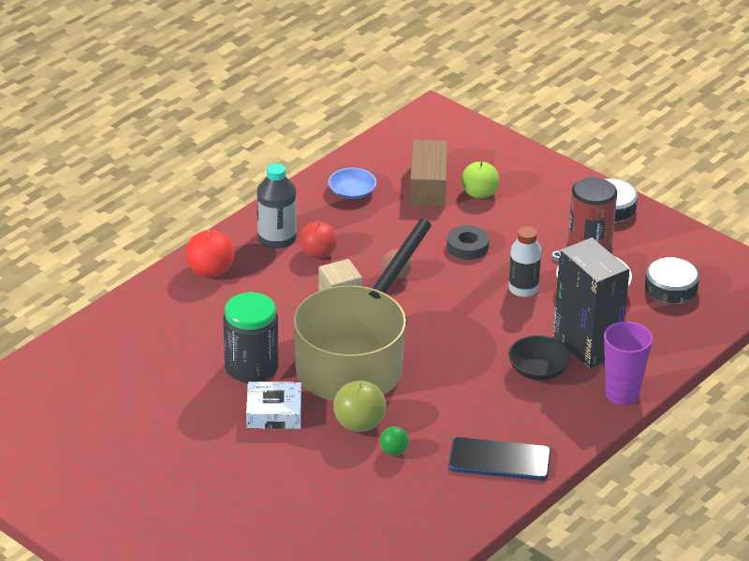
The range from the camera to the bottle at 525,263 is 381 cm.
Going straight from the box at 589,298 to the block at 428,173 covers 49 cm.
The bottle at 525,263 and the spot at 537,146 sit about 43 cm from each other.
The z-distance from the camera to the box at 589,298 is 364 cm.
Looking through the camera, the block at 428,173 is about 402 cm away.
The estimated depth of the spot at 581,222 from the camera is 390 cm.
The distance between the lens and the spot at 738,197 is 512 cm.
